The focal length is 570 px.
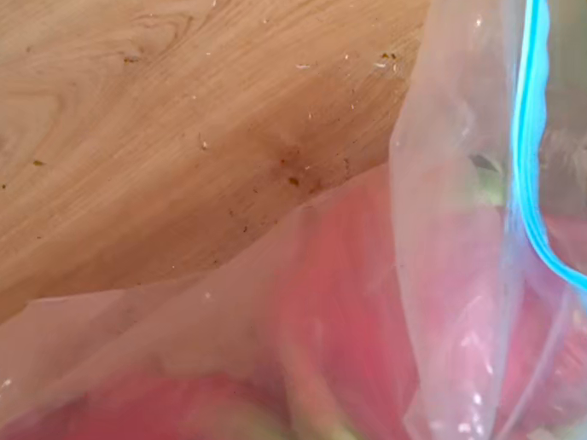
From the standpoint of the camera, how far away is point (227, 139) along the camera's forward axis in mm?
303

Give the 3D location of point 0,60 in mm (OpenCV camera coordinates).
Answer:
(-138, -76, 335)

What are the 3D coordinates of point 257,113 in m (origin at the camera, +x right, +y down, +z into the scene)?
(-0.015, -0.051, 0.303)

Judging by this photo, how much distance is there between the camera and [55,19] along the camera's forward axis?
0.334 meters

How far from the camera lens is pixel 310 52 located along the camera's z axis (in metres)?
0.303

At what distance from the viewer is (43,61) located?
0.330 metres

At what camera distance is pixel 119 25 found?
327mm

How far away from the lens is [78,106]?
1.056 ft

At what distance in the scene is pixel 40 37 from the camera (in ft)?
1.094

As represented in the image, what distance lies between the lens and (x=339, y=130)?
29.3cm

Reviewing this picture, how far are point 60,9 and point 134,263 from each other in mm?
133

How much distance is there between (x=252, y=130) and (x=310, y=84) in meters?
0.036

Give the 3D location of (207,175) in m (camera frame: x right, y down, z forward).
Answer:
(-0.037, -0.021, 0.302)

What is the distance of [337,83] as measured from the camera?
0.298 metres
